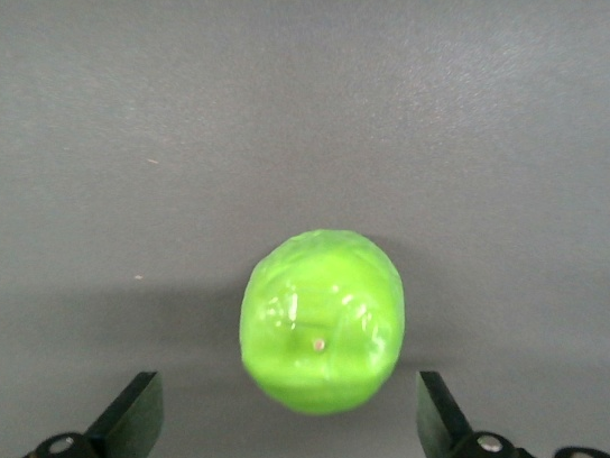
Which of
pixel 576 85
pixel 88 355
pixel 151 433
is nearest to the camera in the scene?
pixel 151 433

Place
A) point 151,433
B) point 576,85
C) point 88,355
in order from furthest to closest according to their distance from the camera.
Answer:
point 88,355 > point 576,85 > point 151,433

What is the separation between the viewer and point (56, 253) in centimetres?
23.6

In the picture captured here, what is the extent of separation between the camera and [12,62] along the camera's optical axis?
9.12 inches

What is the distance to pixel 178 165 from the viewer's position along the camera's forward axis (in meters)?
0.228

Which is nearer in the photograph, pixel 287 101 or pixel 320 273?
pixel 320 273

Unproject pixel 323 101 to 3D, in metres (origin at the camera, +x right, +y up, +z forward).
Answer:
(0.009, 0.065, 0.221)

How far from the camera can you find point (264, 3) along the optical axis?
0.220 metres

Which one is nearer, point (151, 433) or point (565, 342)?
point (151, 433)

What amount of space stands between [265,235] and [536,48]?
164mm

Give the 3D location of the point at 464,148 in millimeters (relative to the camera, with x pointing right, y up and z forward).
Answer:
(80, 40, 217)

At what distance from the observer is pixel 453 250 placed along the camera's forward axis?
22.0cm

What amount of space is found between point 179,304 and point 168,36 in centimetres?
14.0

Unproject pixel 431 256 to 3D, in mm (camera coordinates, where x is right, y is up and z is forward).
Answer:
(64, -14, 221)

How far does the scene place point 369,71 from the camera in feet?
0.716

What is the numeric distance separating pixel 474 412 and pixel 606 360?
2.81 inches

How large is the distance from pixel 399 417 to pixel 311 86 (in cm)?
17.8

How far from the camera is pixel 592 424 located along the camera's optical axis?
220 millimetres

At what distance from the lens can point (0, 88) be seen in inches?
9.17

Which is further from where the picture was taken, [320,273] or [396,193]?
[396,193]

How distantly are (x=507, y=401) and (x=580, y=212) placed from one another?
103 millimetres

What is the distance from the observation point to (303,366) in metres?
0.144

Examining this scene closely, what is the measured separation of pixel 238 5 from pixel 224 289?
0.146 metres
